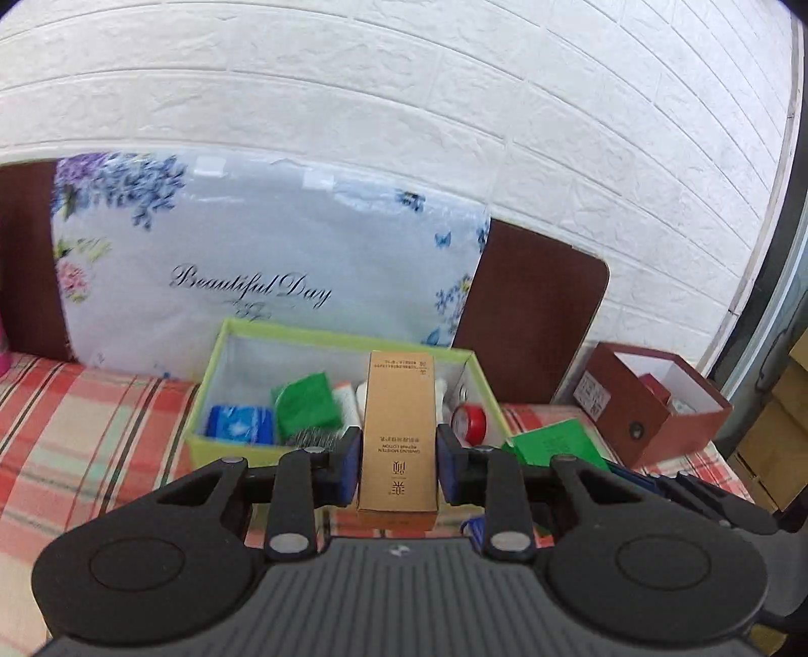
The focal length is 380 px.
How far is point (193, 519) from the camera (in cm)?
6.1
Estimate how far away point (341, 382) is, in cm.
41.5
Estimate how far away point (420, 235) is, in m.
0.371
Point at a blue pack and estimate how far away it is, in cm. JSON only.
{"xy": [237, 422], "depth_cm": 29.5}
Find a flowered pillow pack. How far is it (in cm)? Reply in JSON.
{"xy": [252, 252], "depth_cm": 34.0}
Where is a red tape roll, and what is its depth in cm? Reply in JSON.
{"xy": [469, 419], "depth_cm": 36.9}
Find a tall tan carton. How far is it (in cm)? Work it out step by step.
Pixel: (399, 404)
Edges: (363, 431), (435, 433)
Apparent size = √((435 - 363)² + (433 - 431)²) = 72 px
Real size ≈ 2.8 cm
Depth = focal length · real size / apparent size = 380 · 2.8 / 72 = 14.8 cm
